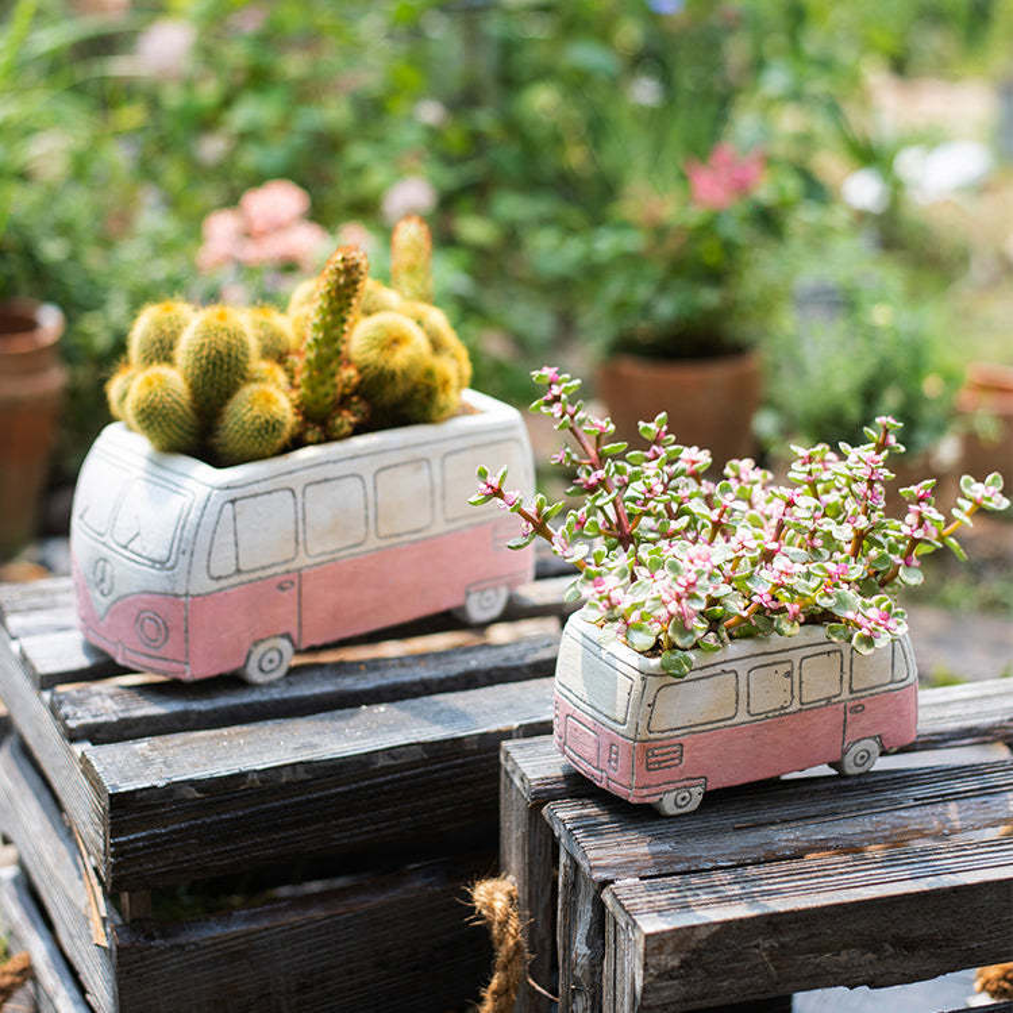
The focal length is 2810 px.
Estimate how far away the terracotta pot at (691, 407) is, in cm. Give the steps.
Edges: (600, 394), (759, 394)
Physical size: about 17.4 cm
Apparent size = 759 - 600 = 159 px
Distance = focal length * physical size / apparent size = 2810 * 17.4 / 159 = 307.5 cm
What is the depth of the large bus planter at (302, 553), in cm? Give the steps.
Edges: (69, 539), (532, 498)
Physical size: about 28.5 cm
Apparent size = sqrt((532 - 69)^2 + (539 - 498)^2) = 465 px
Distance = focal length * physical size / apparent size = 2810 * 28.5 / 465 = 172.2 cm
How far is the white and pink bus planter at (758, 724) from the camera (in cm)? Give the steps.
Edges: (554, 706), (918, 729)
Physical size: about 20.6 cm
Apparent size = sqrt((918 - 554)^2 + (729 - 706)^2) = 365 px
Distance = focal length * physical size / apparent size = 2810 * 20.6 / 365 = 158.6 cm
